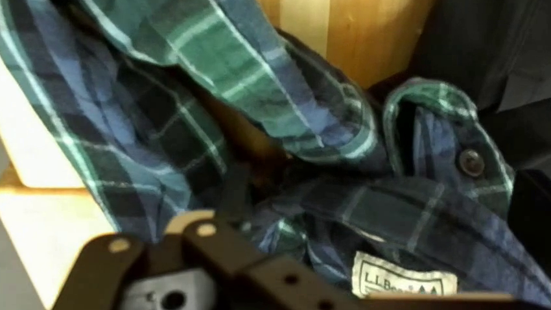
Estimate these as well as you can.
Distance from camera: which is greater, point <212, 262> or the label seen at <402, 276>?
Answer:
the label seen at <402, 276>
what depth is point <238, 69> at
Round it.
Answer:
17 centimeters
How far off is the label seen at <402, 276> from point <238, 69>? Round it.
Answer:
11 centimeters
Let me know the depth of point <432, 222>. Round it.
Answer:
18 centimeters
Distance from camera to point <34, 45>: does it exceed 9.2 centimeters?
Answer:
yes
